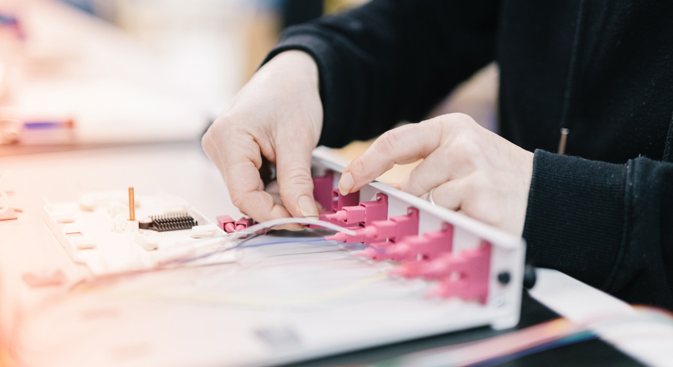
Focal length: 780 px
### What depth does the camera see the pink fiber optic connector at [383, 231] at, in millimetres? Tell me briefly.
Depth: 403 millimeters.

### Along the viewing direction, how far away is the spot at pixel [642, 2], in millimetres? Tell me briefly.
Roughly 504 millimeters.

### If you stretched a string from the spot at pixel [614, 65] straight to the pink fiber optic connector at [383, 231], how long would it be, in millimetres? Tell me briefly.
Around 237 millimeters, point to point.

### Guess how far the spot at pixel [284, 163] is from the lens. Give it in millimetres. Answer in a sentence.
That's 478 millimeters.

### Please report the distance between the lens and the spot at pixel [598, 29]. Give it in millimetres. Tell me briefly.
About 536 millimeters from the camera.

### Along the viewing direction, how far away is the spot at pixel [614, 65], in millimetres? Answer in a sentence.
The camera is 534 millimeters from the spot at pixel [614, 65].

